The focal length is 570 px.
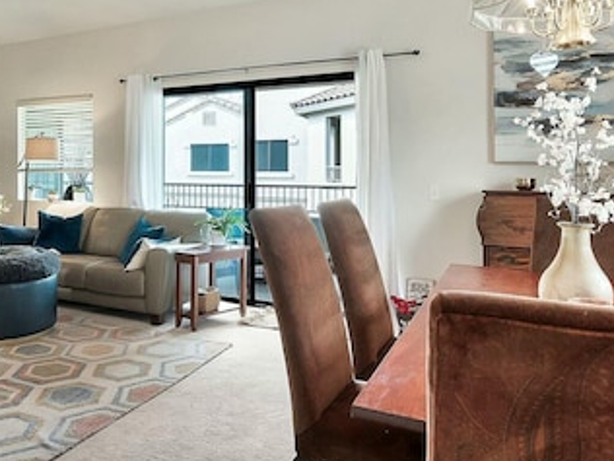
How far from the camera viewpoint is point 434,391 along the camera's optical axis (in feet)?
2.76

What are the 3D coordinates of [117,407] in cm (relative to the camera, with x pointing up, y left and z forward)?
(-90, 98, 288)

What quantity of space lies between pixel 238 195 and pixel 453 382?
4.76 metres

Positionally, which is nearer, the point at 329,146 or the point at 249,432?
the point at 249,432

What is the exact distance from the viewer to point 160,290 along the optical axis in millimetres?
4392

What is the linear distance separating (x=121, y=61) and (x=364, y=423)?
4910 millimetres

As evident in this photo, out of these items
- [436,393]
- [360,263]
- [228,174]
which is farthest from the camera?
[228,174]

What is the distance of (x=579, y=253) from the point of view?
1.78 m

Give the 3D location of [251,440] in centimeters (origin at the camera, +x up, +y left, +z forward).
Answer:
(-95, 27, 268)

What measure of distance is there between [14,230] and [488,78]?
4.22 metres

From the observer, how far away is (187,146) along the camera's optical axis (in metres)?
5.63

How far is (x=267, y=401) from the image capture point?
10.2 ft

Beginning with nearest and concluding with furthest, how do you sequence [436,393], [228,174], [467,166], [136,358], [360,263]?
[436,393] < [360,263] < [136,358] < [467,166] < [228,174]

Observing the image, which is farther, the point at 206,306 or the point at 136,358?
the point at 206,306

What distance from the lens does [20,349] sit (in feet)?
11.8

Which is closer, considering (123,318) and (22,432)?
(22,432)

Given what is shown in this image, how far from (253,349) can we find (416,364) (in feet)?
8.46

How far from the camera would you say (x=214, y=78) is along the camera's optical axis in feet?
17.1

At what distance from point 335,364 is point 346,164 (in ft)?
11.1

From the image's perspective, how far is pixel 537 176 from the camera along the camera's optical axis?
169 inches

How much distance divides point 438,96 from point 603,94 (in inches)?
40.9

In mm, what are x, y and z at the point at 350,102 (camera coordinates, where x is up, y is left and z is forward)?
(1117, -357, 4939)

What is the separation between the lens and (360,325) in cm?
236
